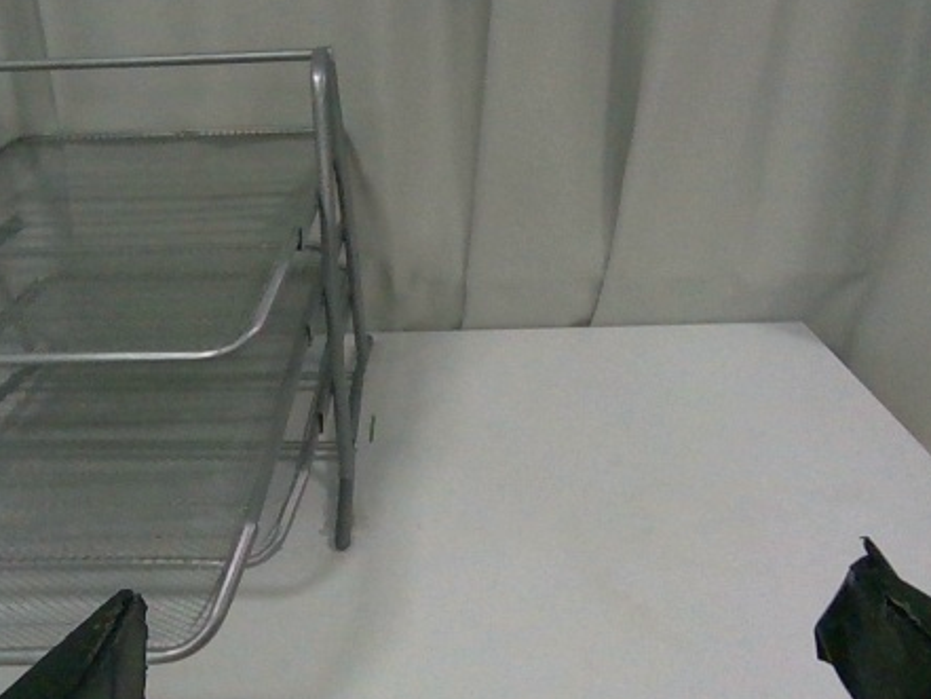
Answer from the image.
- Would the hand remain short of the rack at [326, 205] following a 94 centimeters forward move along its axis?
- No
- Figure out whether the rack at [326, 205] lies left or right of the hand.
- Left
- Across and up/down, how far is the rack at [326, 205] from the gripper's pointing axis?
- 4.5 centimeters to the left; 7.6 centimeters down
